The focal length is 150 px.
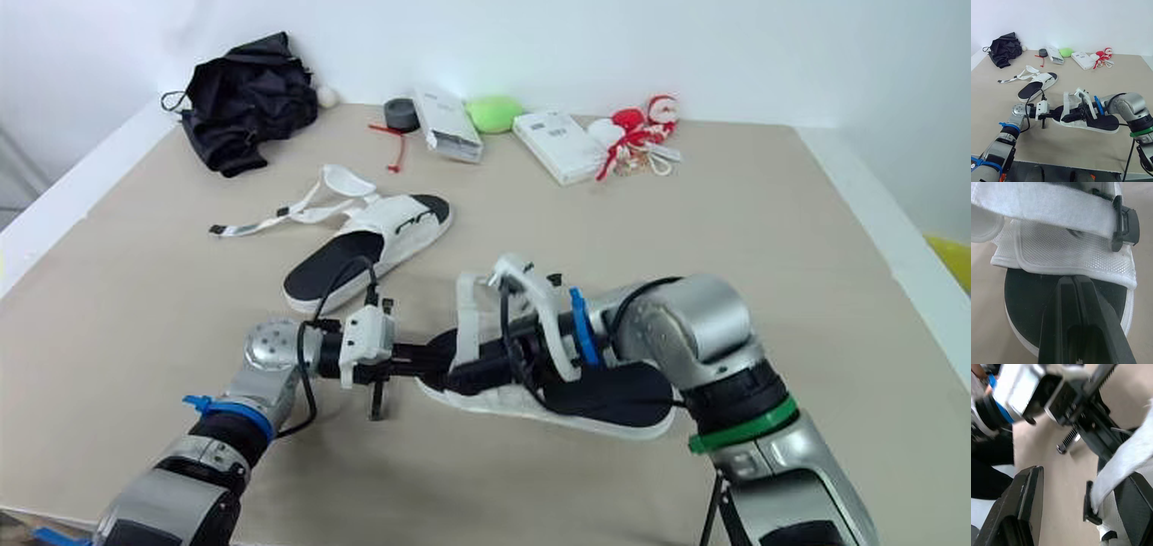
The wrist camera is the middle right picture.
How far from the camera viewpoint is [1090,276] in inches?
3.59

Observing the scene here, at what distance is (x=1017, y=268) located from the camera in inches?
4.51

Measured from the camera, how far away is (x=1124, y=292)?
9.5 cm

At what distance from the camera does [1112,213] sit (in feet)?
0.270

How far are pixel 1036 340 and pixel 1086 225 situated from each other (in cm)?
7.2

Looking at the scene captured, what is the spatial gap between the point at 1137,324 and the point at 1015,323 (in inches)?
2.98

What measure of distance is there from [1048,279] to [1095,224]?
0.046 metres

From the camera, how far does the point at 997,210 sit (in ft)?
0.204

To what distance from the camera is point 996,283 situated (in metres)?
0.127

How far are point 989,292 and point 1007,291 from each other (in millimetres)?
22

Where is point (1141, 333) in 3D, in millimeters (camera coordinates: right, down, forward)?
(44, 33, 82)

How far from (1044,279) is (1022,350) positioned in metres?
0.045

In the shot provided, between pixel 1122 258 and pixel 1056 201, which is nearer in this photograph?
pixel 1056 201

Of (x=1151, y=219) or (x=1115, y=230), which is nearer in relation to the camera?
(x=1115, y=230)

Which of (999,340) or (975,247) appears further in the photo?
(975,247)

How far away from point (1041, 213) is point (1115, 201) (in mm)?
44

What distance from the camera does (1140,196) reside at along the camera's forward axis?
19.0 cm

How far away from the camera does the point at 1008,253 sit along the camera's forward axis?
0.121 m

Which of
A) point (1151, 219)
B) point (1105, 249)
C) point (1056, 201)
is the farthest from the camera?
point (1151, 219)

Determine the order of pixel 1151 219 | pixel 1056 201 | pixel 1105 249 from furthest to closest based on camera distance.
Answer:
pixel 1151 219, pixel 1105 249, pixel 1056 201

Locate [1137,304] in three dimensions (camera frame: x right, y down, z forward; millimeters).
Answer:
(46, 19, 92)

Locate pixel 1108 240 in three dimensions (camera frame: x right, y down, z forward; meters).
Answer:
(0.030, -0.021, 0.097)

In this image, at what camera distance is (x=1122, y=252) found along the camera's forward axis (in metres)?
0.103
